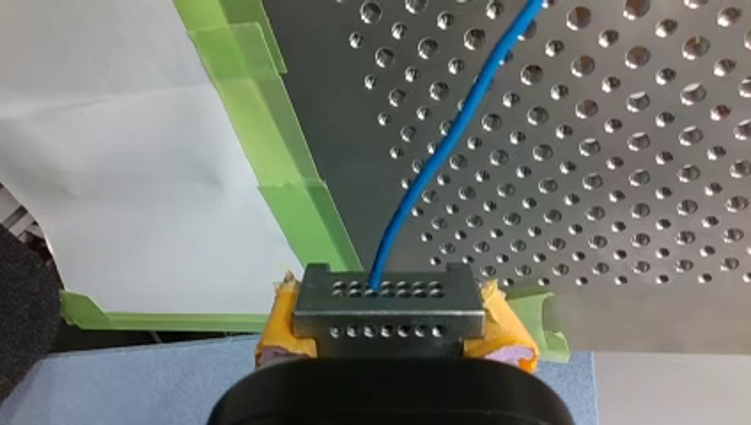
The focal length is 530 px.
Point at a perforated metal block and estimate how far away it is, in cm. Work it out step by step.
Position in the image: (410, 319)
Edge pixels: (294, 310), (482, 310)
Apparent size = 482 - 294 = 188 px
Real size ≈ 3.8 cm
Depth = focal length * real size / apparent size = 530 * 3.8 / 188 = 10.7 cm
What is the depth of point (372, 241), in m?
0.328
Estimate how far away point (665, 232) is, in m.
0.268
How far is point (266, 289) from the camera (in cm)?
39.8
